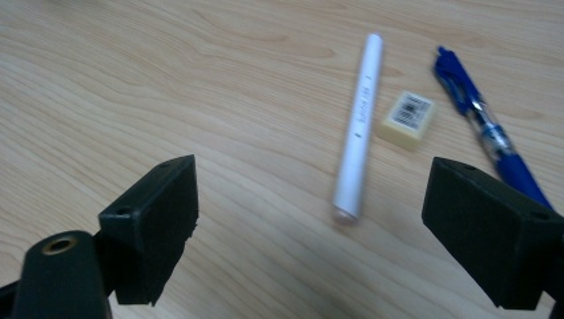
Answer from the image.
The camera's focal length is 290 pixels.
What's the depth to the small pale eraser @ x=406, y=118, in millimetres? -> Estimated at 159 mm.
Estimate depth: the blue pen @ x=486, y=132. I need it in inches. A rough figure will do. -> About 6 in from the camera.
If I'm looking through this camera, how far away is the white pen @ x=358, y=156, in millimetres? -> Somewhere near 150 mm.
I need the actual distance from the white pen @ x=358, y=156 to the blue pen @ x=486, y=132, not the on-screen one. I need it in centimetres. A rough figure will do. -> That's roughly 7 cm.
